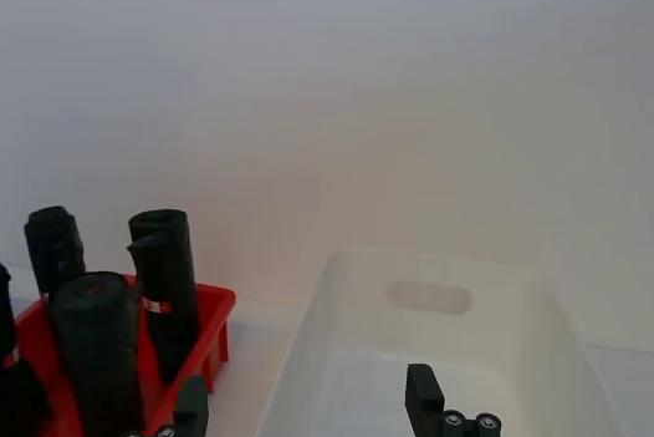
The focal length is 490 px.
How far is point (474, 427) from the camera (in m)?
0.138
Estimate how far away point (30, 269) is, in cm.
64.2
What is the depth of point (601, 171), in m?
0.449
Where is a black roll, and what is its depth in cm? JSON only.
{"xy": [91, 306], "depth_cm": 28.1}
